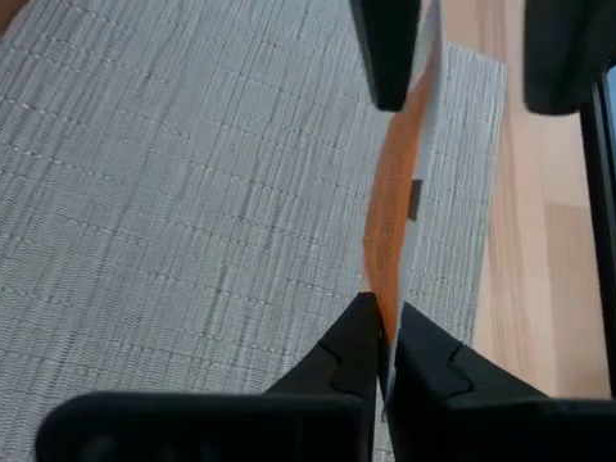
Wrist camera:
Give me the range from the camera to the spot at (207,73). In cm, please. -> ~20.6 cm
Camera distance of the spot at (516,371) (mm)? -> ~227 mm
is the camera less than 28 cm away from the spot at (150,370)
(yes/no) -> yes
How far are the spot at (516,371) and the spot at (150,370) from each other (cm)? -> ~19.1 cm
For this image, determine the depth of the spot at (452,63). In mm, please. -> ~264 mm
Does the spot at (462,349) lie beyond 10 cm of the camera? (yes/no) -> no
